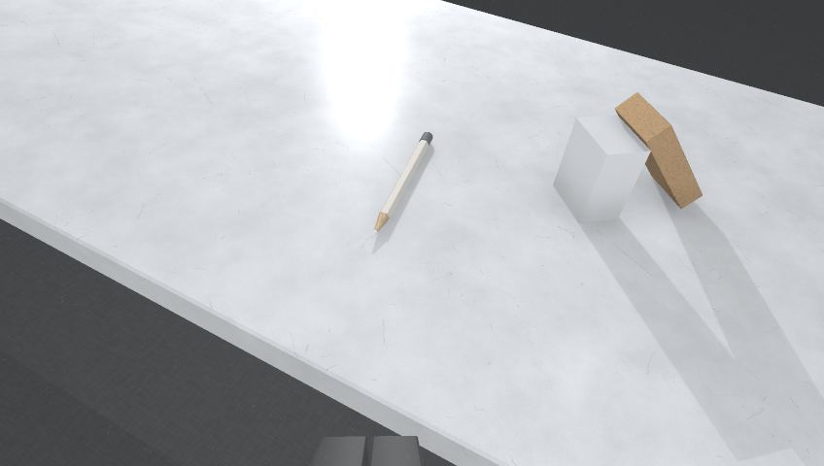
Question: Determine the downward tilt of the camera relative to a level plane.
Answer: 44°

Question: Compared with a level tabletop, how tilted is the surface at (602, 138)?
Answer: 0°

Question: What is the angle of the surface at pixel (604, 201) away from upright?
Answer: 0°

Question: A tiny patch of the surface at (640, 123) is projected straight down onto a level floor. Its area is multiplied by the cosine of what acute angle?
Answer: 42°

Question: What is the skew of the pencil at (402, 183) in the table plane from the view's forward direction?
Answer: 13°

